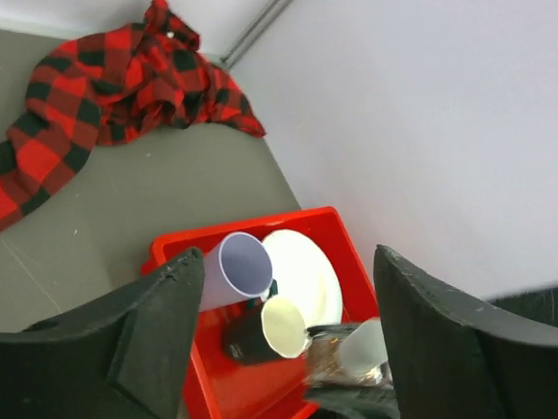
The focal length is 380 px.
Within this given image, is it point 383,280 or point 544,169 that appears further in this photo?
point 544,169

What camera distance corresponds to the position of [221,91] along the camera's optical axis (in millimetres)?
744

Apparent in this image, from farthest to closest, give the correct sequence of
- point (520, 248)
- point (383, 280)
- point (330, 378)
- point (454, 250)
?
point (454, 250) → point (520, 248) → point (330, 378) → point (383, 280)

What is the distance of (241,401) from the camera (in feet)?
1.754

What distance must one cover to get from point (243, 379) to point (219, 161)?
1.297ft

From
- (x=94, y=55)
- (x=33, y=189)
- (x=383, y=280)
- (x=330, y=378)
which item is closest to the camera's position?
(x=383, y=280)

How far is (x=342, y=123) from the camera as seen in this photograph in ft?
2.597

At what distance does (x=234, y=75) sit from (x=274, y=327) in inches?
26.16

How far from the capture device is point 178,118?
635mm

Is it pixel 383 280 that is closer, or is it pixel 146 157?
pixel 383 280

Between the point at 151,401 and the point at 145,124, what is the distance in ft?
1.815

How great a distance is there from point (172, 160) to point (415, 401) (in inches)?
24.25

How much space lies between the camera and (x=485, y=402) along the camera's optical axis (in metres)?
0.062

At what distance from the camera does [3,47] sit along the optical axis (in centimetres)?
53.6

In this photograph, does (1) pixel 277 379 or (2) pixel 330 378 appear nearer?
(2) pixel 330 378

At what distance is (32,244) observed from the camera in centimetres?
44.9

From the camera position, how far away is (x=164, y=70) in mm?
601

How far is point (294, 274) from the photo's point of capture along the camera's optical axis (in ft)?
2.276

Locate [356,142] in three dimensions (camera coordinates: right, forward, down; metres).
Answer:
(0.161, 0.778, -0.140)

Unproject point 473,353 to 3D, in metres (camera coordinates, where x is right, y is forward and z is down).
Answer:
(0.034, 0.065, 0.025)

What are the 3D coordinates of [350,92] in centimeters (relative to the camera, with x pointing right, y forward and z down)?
(14.8, 76.8, -24.0)

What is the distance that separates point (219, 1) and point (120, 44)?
27.0cm

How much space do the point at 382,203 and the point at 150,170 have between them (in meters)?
0.451
